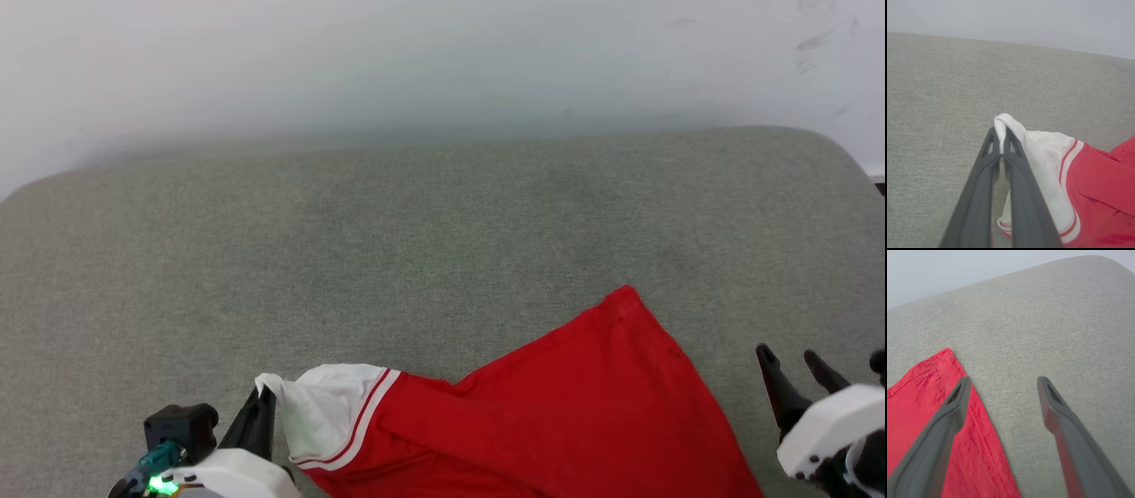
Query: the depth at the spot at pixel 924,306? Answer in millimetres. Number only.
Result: 377
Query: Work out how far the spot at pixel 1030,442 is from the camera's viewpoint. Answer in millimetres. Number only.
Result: 177
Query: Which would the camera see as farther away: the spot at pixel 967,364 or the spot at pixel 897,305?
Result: spot at pixel 897,305
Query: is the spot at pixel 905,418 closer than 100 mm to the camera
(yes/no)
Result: No
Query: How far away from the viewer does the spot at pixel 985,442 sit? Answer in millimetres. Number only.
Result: 180
